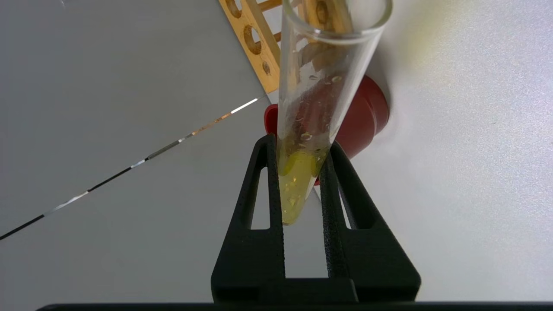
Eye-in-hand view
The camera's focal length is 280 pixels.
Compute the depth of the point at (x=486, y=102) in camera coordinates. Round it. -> 18 cm
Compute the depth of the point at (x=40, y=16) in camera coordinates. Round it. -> 33 cm
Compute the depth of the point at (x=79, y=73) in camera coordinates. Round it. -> 35 cm
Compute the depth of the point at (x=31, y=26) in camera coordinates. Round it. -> 33 cm
